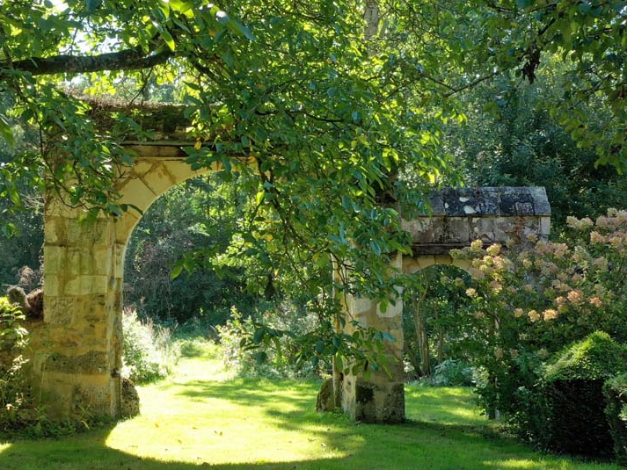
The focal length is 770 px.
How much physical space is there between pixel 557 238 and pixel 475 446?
22.7 ft

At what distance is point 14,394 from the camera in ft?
28.1

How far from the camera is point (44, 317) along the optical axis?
8884mm

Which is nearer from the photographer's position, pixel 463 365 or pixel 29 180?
pixel 29 180

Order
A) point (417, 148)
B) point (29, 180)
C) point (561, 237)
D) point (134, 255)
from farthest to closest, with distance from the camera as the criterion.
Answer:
point (134, 255) → point (561, 237) → point (417, 148) → point (29, 180)

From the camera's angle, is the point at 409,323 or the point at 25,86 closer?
the point at 25,86

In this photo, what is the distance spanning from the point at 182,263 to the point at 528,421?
506cm

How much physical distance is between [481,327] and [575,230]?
1.82 metres

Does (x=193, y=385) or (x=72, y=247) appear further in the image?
(x=193, y=385)

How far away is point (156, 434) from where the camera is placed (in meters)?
8.72

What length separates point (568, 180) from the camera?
15.5m

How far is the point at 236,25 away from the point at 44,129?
281 cm

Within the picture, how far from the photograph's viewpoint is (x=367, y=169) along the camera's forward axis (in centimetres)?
502

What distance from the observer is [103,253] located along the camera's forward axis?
9038mm

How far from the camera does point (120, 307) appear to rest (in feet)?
31.7

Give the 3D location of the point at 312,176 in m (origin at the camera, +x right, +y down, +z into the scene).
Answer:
(-0.01, -0.42, 5.41)

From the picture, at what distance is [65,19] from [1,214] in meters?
2.06

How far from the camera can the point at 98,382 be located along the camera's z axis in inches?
349

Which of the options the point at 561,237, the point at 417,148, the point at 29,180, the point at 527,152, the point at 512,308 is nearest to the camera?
the point at 29,180

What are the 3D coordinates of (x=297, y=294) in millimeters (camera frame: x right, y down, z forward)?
(-155, 583, 7484)

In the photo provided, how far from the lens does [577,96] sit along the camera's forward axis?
15.3 ft

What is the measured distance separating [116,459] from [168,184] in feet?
11.6

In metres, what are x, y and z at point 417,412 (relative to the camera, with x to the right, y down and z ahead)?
(1.45, 2.49, 10.79)
